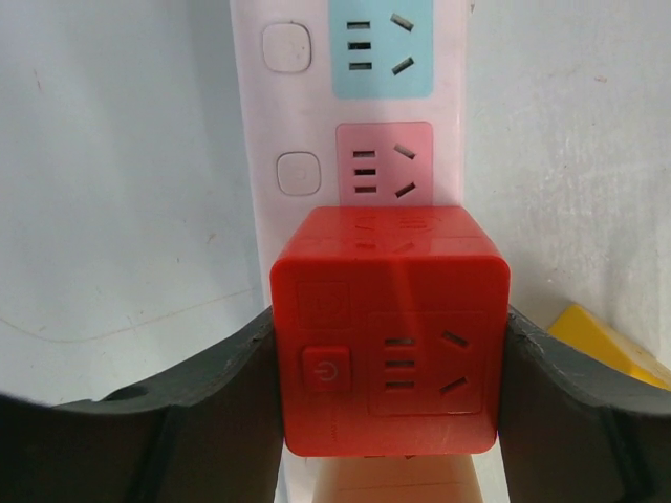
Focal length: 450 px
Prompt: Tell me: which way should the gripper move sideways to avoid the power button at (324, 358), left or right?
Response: Right

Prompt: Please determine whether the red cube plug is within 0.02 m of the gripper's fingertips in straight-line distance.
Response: No

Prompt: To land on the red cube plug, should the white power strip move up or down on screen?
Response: Down

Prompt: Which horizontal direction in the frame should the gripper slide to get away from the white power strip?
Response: Right

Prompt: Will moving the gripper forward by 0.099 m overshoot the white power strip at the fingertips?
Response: Yes

